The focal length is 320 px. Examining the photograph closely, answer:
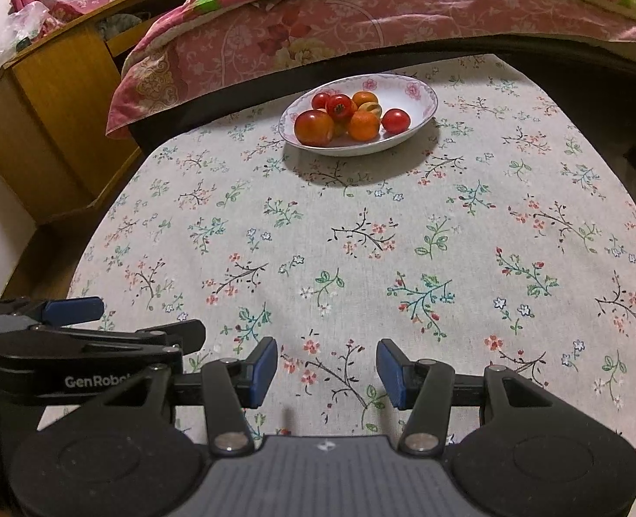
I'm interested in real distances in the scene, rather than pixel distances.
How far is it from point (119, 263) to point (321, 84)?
369mm

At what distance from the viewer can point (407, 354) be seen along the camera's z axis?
191 millimetres

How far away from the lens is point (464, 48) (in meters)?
0.35

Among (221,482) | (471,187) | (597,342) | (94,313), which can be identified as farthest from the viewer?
(471,187)

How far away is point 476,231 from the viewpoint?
23.3 cm

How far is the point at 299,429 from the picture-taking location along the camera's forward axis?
17.8 cm

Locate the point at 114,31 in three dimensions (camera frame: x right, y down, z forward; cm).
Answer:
(-67.7, -75.7, 70.6)

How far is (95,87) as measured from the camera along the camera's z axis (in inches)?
26.88

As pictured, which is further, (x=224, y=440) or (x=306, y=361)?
(x=306, y=361)

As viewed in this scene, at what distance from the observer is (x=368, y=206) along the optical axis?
0.916 ft

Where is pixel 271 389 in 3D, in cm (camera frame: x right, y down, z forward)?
(-3.1, 8.6, 20.0)

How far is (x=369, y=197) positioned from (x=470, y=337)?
154 mm

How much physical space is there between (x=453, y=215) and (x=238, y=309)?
189 mm

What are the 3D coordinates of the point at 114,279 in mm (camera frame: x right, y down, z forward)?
(-227, 22, 309)

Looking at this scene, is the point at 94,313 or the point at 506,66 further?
the point at 506,66

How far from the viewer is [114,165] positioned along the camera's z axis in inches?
31.62

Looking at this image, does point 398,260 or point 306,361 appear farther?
point 398,260

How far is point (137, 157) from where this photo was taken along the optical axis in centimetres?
88.3

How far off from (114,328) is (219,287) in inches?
4.87

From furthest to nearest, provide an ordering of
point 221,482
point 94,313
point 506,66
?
point 506,66 → point 94,313 → point 221,482

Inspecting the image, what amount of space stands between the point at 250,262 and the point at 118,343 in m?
0.16

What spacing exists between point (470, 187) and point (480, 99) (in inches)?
7.19

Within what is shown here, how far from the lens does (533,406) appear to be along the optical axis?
62 mm
